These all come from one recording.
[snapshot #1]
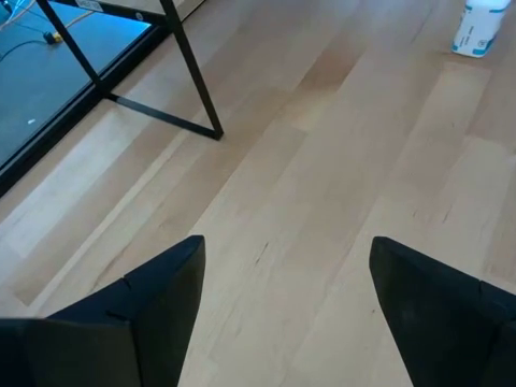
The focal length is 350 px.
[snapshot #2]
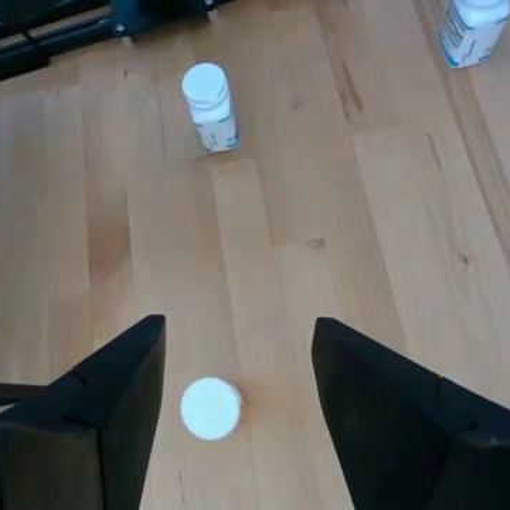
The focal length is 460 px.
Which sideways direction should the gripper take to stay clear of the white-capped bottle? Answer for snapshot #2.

left

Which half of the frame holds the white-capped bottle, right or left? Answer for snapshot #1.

right

